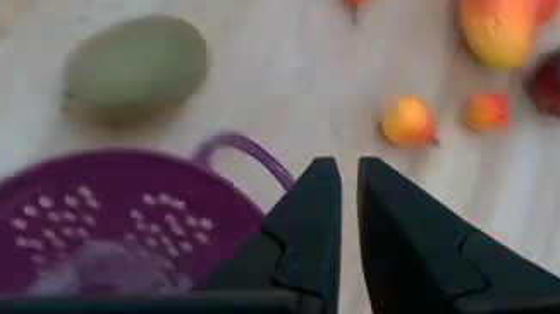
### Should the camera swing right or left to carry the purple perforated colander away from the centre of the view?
right

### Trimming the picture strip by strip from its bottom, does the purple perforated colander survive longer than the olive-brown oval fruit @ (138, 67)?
no

